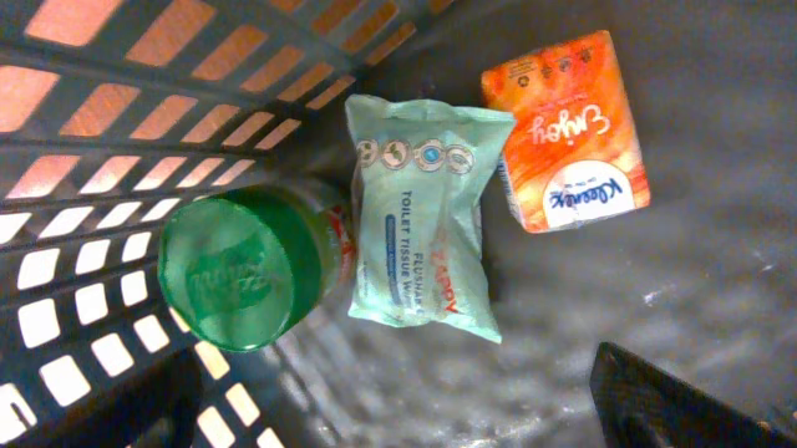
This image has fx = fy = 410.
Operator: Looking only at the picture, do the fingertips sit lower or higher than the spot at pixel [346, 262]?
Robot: Lower.
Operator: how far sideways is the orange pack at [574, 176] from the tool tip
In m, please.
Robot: Right 0.080 metres.
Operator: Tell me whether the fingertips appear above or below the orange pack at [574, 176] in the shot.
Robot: Below.
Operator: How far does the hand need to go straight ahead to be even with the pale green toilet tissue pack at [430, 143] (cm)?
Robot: 10.7 centimetres.
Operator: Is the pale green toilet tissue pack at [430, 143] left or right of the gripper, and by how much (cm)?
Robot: Right 1.4 centimetres.
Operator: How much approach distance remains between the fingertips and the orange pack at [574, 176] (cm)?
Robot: 10.3 centimetres.
